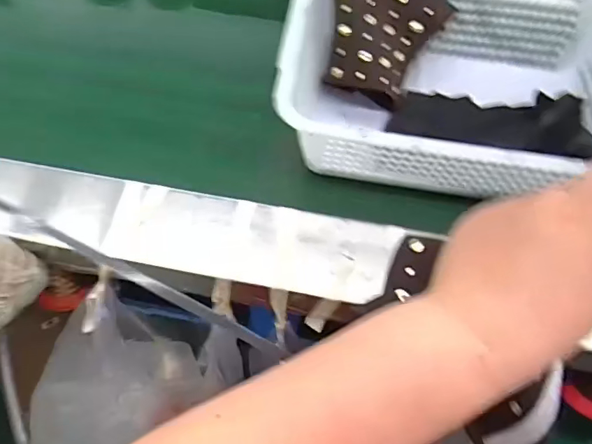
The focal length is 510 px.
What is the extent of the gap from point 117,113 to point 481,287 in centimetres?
50.6

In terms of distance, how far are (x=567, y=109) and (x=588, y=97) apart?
1.40 inches

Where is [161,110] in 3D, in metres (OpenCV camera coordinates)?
(-0.169, -0.140, 0.617)

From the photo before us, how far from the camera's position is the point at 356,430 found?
22.6 cm

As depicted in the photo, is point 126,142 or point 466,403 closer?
point 466,403

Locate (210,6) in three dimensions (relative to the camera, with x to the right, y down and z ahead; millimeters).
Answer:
(-138, -350, 792)

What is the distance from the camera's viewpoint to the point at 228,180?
1.960 feet

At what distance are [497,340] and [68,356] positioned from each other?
0.487 meters

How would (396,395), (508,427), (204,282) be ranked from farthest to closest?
(204,282) → (508,427) → (396,395)

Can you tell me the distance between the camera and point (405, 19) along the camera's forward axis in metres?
0.599

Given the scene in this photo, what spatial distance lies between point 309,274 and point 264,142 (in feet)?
0.640

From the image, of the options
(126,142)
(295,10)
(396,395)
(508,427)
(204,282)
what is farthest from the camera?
(126,142)

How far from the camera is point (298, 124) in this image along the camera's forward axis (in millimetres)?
478

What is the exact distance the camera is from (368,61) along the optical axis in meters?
0.571

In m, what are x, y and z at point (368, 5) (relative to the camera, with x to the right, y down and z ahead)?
(0.084, -0.252, 0.581)

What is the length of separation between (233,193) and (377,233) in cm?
18.4

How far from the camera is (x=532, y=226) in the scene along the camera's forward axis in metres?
0.244

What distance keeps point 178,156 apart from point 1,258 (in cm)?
23.6

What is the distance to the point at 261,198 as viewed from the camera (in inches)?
23.12

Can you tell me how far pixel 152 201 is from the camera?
496mm

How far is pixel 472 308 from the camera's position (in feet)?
0.784

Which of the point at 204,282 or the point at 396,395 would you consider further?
the point at 204,282

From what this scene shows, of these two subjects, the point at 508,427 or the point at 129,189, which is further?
the point at 129,189
